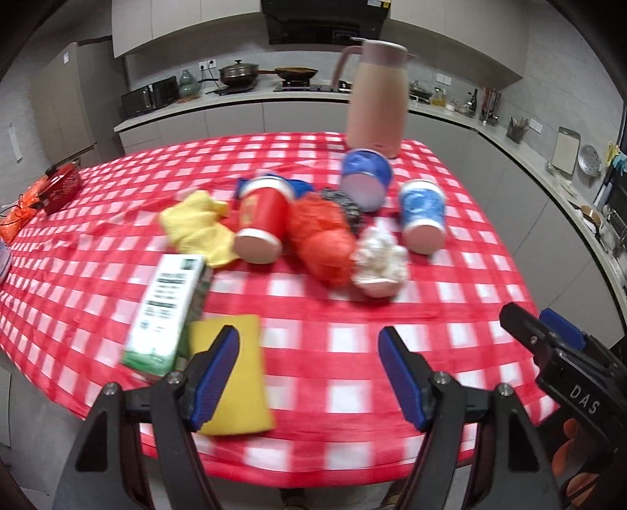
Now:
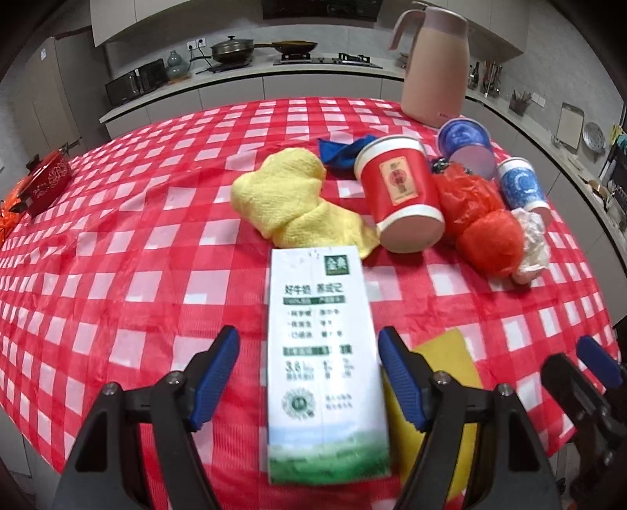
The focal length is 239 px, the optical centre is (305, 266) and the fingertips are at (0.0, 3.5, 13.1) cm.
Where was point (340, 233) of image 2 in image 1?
[214, 247]
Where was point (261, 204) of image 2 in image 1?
[169, 228]
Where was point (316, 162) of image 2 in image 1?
[208, 200]
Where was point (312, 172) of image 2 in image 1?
[206, 207]
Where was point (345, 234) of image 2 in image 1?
[217, 248]
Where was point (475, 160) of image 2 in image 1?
[358, 186]
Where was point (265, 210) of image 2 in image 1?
[170, 231]
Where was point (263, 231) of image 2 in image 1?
[170, 244]
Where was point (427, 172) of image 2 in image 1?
[275, 203]
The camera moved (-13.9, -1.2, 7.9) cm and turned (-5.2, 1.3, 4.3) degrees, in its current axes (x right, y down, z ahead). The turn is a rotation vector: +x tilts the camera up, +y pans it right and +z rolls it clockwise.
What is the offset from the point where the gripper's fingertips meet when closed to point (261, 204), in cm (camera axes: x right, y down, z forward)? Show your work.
Match in image 1: (169, 228)
Lens distortion: too large to triangulate
Depth ~ 16.0 cm
Right of the camera ~ -3.1 cm
Down from the camera ~ -4.3 cm
From the fingertips = (right, down, depth) - fingertips = (-3.1, -4.3, 16.0) - (0.0, 3.5, 13.1) = (-3.1, -7.8, 2.9) cm
Is that point where the fingertips would close? no
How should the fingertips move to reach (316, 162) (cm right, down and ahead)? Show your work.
Match in image 1: (208, 200)
Lens distortion: too large to triangulate
Depth ~ 17.9 cm
Right of the camera ~ 0.8 cm
Down from the camera ~ -8.4 cm
From the fingertips = (right, down, depth) - fingertips = (0.8, -8.4, 17.9) - (0.0, 3.5, 13.1) = (0.8, -11.9, 4.8) cm
Is that point where the fingertips would close? no
